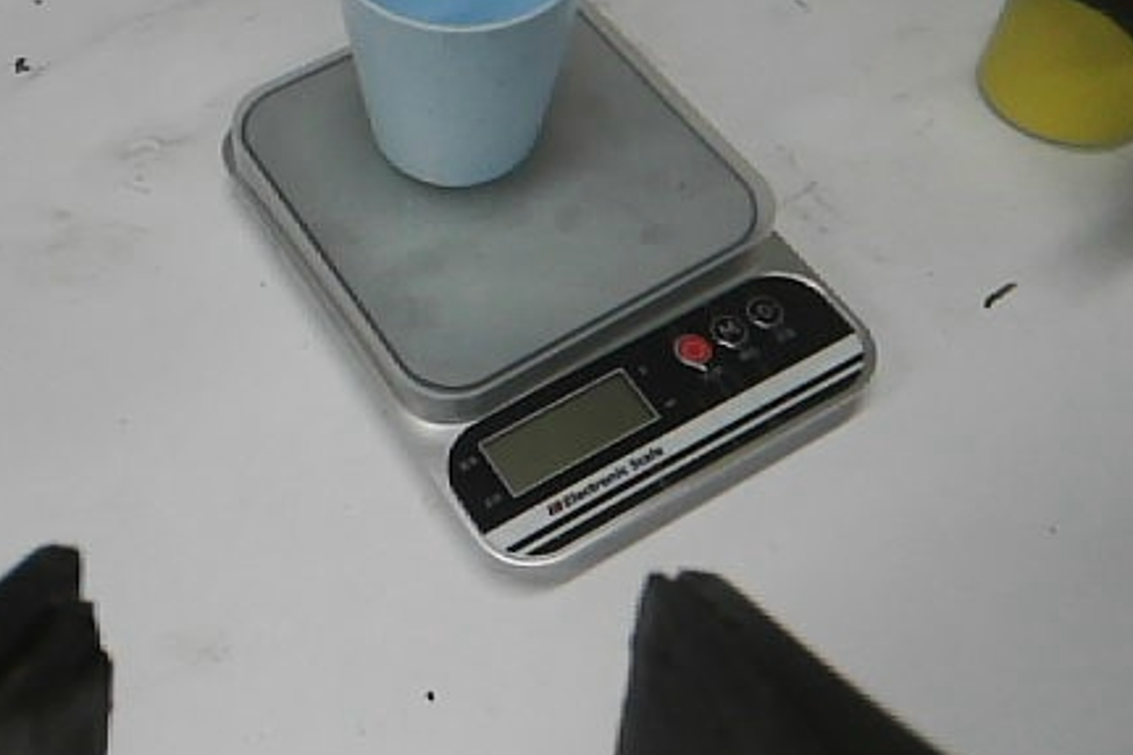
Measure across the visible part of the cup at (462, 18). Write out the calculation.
Physical span: about 6.4 cm
Opposite edges: (345, 18), (571, 18)
Span in the image = 571 - 345 = 226 px
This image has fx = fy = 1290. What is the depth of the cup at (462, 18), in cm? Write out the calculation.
Distance from the camera = focal length * physical span / span in the image = 1290 * 6.4 / 226 = 36.5 cm
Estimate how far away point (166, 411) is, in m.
0.43
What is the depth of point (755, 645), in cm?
9.8
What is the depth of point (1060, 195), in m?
0.46
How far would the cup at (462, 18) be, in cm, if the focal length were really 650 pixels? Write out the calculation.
Distance from the camera = focal length * physical span / span in the image = 650 * 6.4 / 226 = 18.4 cm
